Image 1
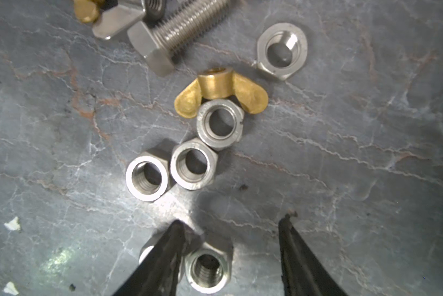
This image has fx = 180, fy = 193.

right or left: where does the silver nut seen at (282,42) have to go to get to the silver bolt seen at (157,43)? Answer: left
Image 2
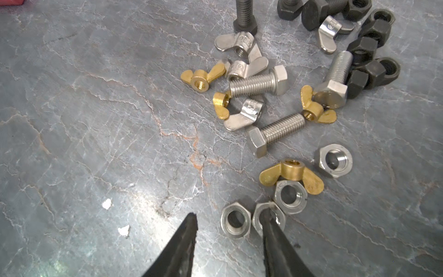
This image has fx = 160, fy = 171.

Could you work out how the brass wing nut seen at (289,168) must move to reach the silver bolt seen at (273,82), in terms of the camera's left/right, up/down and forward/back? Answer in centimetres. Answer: 0.8 to the left; 6.8 up; 1.9 forward
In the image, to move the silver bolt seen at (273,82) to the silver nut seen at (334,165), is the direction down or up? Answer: down
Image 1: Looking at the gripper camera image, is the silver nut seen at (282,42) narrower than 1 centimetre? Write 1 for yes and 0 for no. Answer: 0
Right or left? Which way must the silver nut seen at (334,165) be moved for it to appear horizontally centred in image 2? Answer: left
